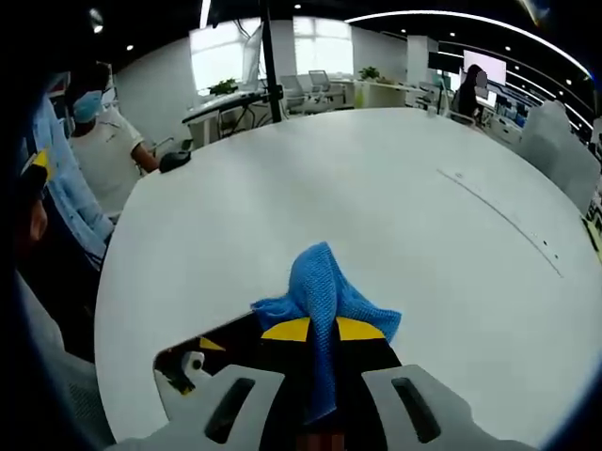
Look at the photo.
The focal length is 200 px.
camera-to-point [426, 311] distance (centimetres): 12.7
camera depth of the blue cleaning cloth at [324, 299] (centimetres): 11.3
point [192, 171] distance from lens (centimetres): 34.9
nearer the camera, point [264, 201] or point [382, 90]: point [264, 201]
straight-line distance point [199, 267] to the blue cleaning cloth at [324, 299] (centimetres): 13.6
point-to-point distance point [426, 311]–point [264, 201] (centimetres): 21.2
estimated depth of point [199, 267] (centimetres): 17.5
